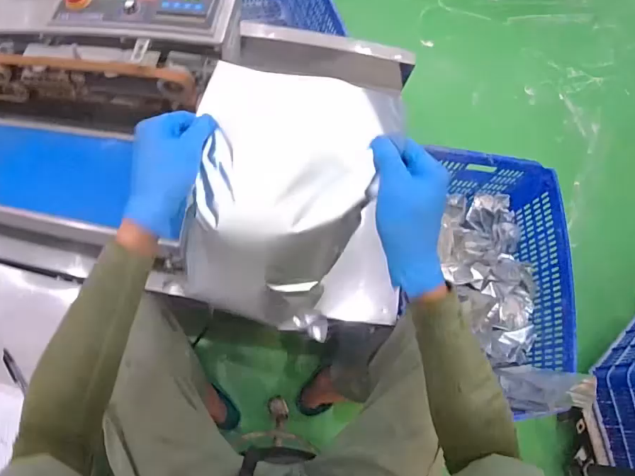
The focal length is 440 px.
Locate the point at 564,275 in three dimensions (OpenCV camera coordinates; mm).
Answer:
(598, 97, 926)

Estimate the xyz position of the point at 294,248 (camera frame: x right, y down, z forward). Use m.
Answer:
(-0.022, 0.010, 0.424)

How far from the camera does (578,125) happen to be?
153.5 cm

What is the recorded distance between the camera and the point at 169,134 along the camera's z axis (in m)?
0.40

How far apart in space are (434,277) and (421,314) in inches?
1.56

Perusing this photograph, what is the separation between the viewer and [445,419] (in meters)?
0.43

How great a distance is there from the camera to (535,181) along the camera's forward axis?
1027 millimetres

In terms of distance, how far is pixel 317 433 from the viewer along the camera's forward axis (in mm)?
1067

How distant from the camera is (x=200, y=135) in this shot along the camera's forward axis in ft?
1.39

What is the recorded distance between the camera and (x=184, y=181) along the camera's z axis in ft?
1.33

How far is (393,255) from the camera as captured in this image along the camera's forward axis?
404mm

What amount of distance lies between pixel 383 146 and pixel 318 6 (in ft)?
2.89

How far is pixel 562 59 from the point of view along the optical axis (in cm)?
162.6

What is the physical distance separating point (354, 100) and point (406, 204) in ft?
0.39

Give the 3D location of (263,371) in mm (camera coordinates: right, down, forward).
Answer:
(-132, 350, 1101)
